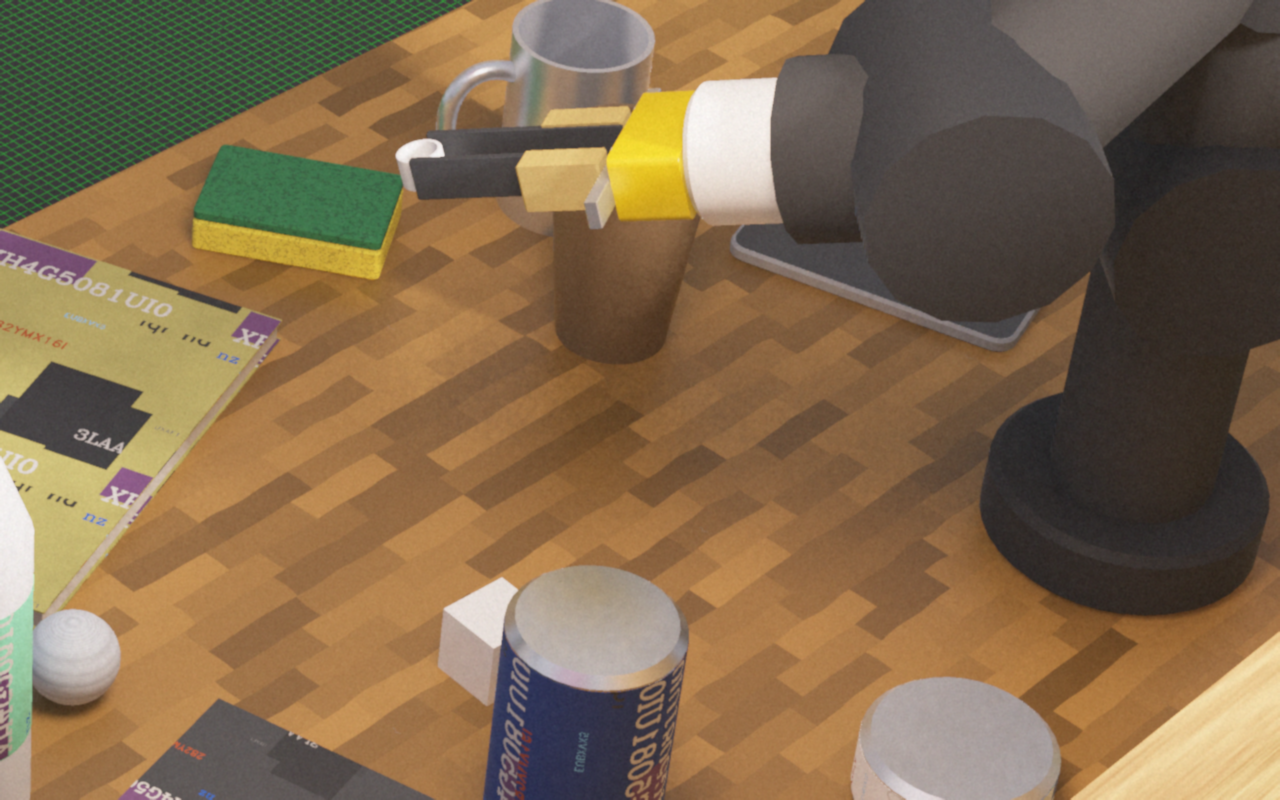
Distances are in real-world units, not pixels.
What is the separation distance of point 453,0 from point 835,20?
5.098 ft

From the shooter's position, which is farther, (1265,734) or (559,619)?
(559,619)

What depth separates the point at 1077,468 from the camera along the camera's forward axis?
1.68 metres

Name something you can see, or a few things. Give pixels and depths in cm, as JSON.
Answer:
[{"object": "can", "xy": [586, 688], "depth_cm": 144.9}, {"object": "sponge", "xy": [298, 212], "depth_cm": 182.0}]

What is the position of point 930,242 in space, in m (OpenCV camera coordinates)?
(0.113, -0.061, 1.447)

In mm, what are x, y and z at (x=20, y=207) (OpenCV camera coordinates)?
(-538, -167, 3235)

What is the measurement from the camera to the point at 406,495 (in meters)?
1.70

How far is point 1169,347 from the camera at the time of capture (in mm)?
1600

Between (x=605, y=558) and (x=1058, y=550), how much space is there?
0.668ft

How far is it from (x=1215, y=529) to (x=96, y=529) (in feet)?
1.65

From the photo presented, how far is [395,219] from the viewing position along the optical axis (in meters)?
1.85

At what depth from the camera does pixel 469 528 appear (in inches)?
66.25

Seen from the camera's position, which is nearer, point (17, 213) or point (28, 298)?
point (28, 298)

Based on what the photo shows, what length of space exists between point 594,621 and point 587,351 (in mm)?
334

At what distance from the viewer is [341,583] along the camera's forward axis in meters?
1.64

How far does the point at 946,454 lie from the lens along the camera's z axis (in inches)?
69.46

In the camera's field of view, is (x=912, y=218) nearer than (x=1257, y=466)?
Yes

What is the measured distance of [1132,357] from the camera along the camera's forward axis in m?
1.63
